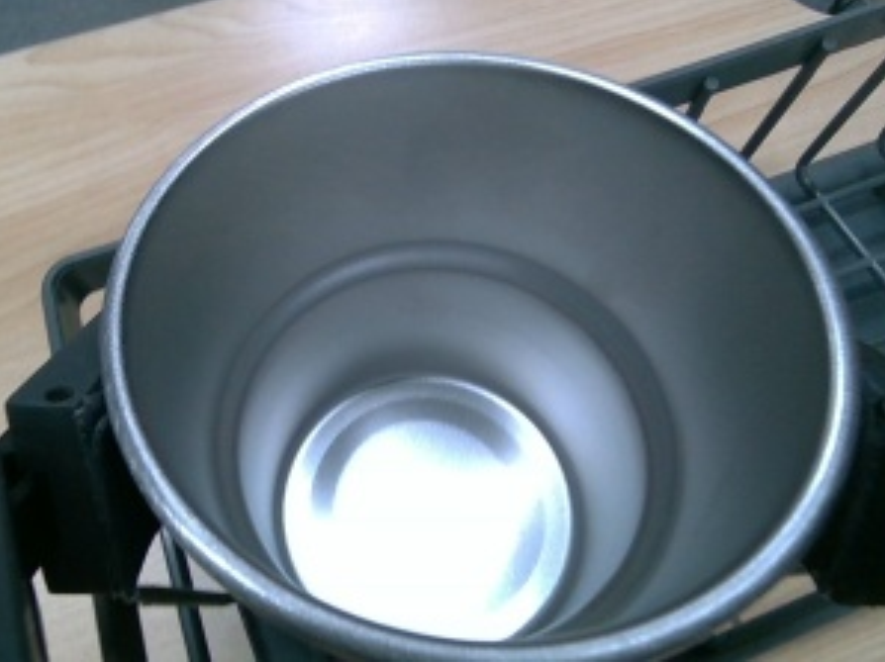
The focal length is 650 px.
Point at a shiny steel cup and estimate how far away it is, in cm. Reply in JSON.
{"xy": [476, 351], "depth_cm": 12.5}
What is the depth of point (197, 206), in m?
0.09
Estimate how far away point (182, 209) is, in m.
0.08
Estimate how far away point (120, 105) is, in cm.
26.2
